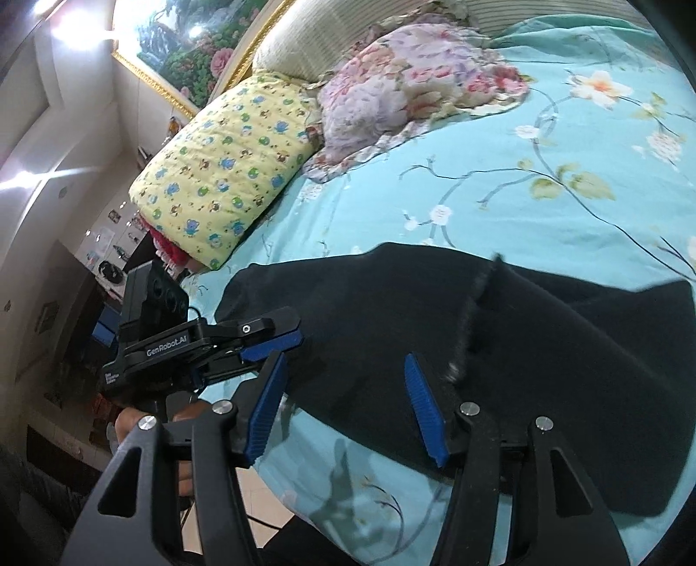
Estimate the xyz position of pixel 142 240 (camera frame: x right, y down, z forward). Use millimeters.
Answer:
(-2154, -499, 2214)

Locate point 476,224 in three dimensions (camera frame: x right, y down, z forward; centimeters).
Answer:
(11.9, -5.7, 21.7)

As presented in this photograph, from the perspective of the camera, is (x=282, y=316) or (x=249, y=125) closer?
(x=282, y=316)

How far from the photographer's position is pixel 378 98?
38.6 cm

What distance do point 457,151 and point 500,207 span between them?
0.128 m

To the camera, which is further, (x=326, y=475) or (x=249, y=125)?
(x=249, y=125)

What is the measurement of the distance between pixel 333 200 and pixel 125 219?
9.734 ft

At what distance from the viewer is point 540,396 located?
0.344 feet

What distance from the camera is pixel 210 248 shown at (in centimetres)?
51.3

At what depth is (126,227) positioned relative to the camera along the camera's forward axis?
2135 millimetres

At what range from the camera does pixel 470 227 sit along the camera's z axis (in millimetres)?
221

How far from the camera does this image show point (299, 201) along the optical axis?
1.655 ft

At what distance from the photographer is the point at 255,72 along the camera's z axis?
0.544m

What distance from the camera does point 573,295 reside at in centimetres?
12.2

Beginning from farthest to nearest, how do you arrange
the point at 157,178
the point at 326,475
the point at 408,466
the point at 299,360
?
1. the point at 157,178
2. the point at 299,360
3. the point at 326,475
4. the point at 408,466

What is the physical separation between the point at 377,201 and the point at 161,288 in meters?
0.282

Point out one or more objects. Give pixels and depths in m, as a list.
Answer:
- floor [261,501]: 1.016 m
- yellow patterned quilt [222,174]: 0.514 m
- pink floral pillow [418,83]: 0.330 m

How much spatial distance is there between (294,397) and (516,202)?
0.891ft
